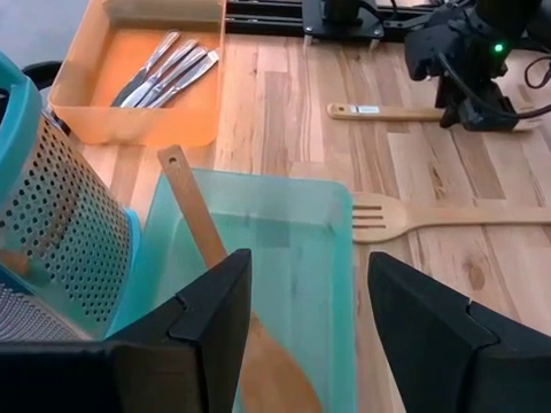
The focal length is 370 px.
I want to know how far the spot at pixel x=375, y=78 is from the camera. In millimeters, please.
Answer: about 555 millimeters
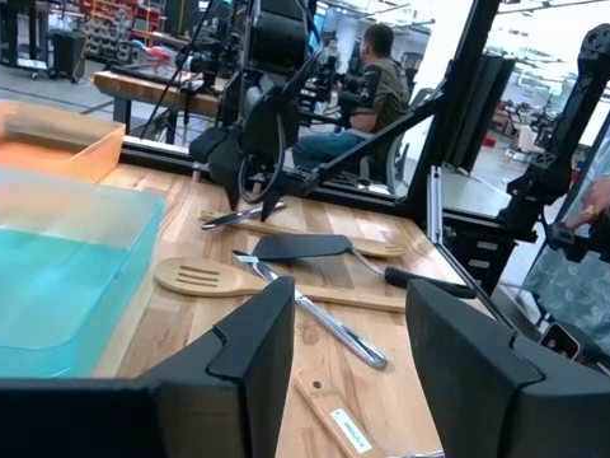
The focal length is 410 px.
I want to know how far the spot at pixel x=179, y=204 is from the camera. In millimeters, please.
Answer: about 568 millimeters
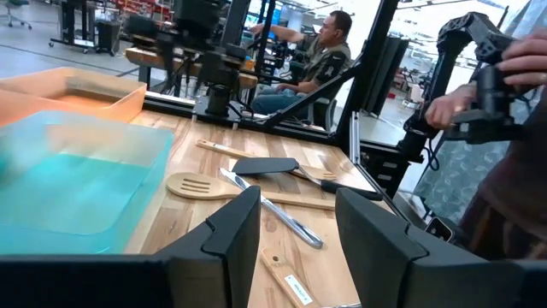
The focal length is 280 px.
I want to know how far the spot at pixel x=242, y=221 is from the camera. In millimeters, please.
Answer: about 75 millimeters
